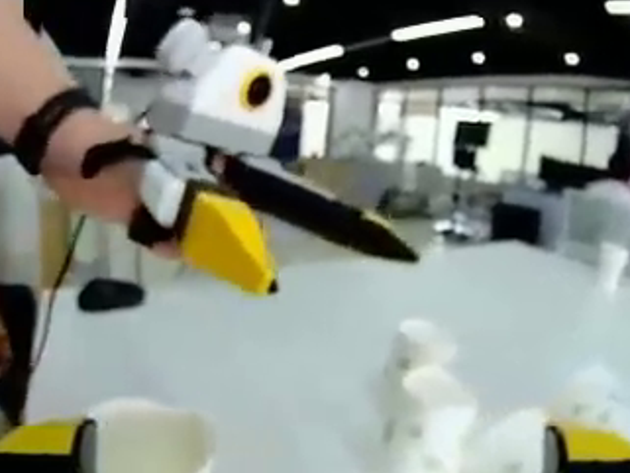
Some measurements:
Find the depth of the table at column 315, row 336. Round it.

49 cm

How much distance separates the camera from pixel column 246, row 468? Round it.

26 cm

Which is nearer in depth, the cups at column 428, row 415 or pixel column 369, row 93?

The cups at column 428, row 415

how far the table at column 315, row 336 from pixel column 246, row 468
Round it.

24 cm

How far is pixel column 154, row 450 from me, looking through this camera? Round it.

18 cm

Depth to pixel column 350, row 156, please. Round it.

556 cm

Estimate depth: pixel column 426, row 234. Round it.

481 cm

